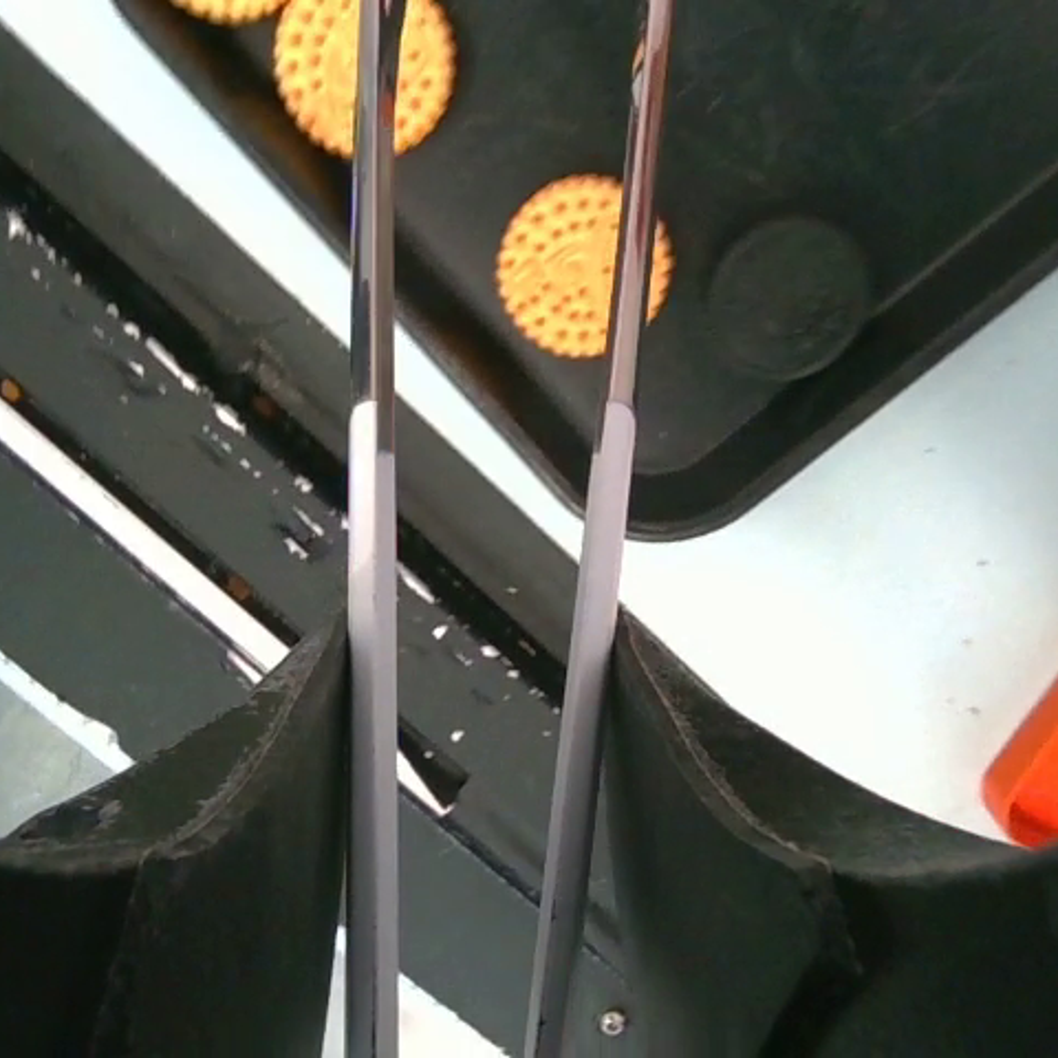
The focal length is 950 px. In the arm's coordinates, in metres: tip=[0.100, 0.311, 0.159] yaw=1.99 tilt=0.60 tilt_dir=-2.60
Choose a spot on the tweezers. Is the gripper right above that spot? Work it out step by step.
Tweezers: at (609, 479)
Where the gripper would land: (521, 461)
Error right in the picture ≈ 0.019 m
Error up in the picture ≈ 0.028 m
Picture right, in the arm's axes = (cos(yaw), sin(yaw)) = (cos(1.99), sin(1.99)) = (-0.407, 0.913)
Picture up, in the arm's axes = (-sin(yaw), cos(yaw)) = (-0.913, -0.407)
Move = error right × picture right + error up × picture up = 0.019 × (-0.407, 0.913) + 0.028 × (-0.913, -0.407) = (-0.033, 0.006) m
Target = tip + move = (0.100, 0.311) + (-0.033, 0.006) = (0.067, 0.317) m
Length of the move = √((-0.033)² + 0.006²) = 0.034 m
Lined up (within 0.02 m)? 0.034 ≥ 0.02, so no
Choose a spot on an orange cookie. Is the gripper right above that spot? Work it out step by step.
Orange cookie: at (556, 254)
Where the gripper would land: (521, 461)
Error right in the picture ≈ 0.008 m
Error up in the picture ≈ 0.055 m
Picture right, in the arm's axes = (cos(yaw), sin(yaw)) = (cos(1.99), sin(1.99)) = (-0.407, 0.913)
Picture up, in the arm's axes = (-sin(yaw), cos(yaw)) = (-0.913, -0.407)
Move = error right × picture right + error up × picture up = 0.008 × (-0.407, 0.913) + 0.055 × (-0.913, -0.407) = (-0.053, -0.015) m
Target = tip + move = (0.100, 0.311) + (-0.053, -0.015) = (0.047, 0.296) m
Length of the move = √((-0.053)² + (-0.015)²) = 0.055 m
Lined up (within 0.02 m)? 0.055 ≥ 0.02, so no
